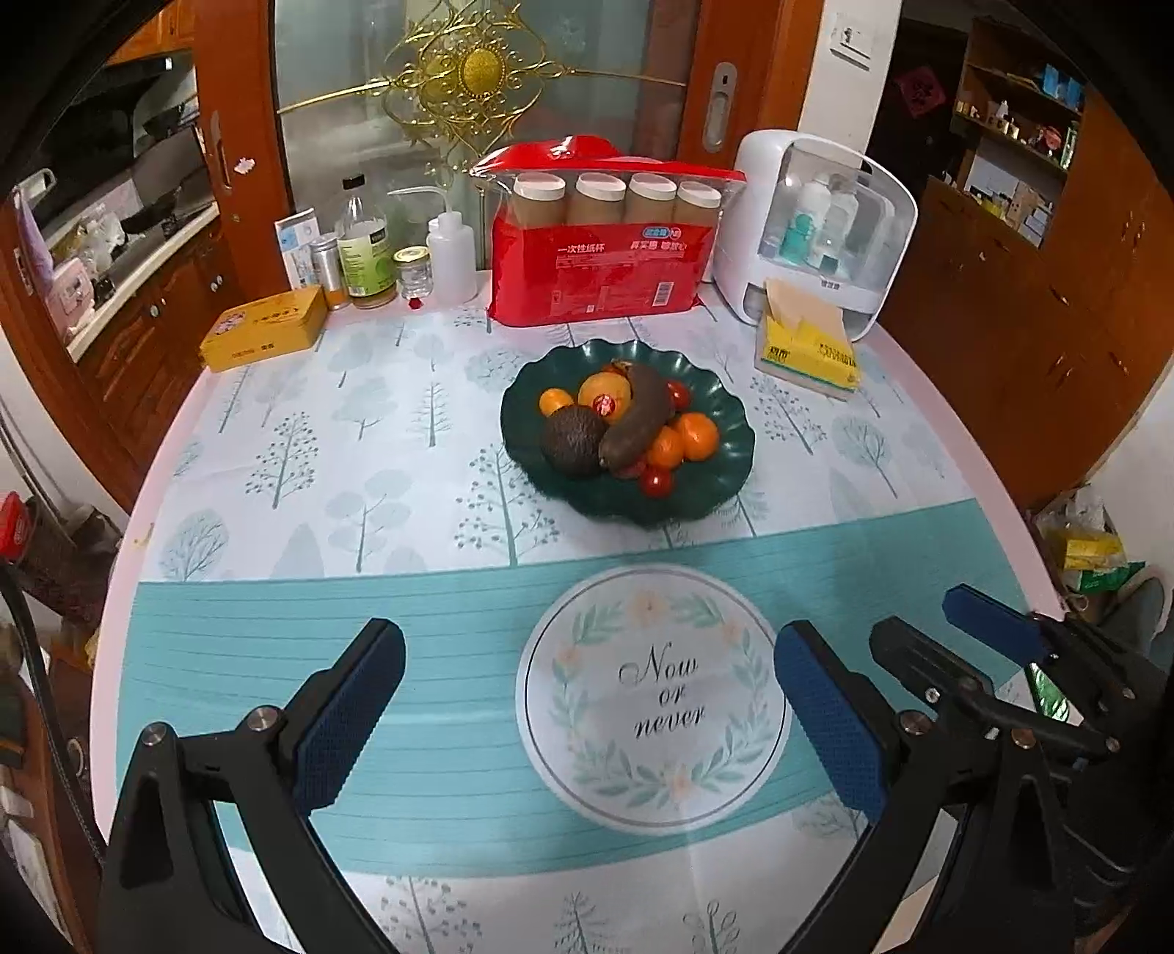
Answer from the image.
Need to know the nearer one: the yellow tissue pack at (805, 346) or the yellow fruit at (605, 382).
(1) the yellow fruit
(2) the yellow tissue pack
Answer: 1
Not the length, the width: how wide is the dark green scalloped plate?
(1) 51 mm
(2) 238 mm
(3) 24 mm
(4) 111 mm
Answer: 2
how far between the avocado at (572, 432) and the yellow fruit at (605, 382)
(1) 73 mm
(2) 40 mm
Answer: 1
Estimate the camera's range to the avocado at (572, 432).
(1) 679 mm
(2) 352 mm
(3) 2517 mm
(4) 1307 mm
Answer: 2
